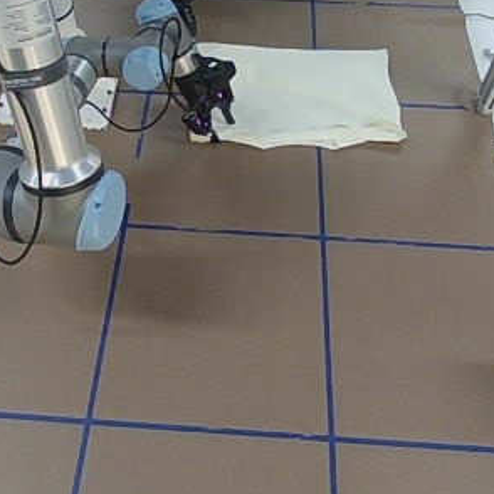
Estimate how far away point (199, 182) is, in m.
1.32
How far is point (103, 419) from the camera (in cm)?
102.3
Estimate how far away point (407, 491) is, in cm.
95.7
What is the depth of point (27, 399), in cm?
103.9
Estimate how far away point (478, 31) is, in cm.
178.3
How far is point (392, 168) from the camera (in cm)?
134.6
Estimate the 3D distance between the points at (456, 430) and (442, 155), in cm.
62.3
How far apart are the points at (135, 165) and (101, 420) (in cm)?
56.6
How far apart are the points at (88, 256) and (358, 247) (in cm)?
53.0
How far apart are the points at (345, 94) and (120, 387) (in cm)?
86.3
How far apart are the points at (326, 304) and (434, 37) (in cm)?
88.1
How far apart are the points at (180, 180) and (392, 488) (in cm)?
71.4
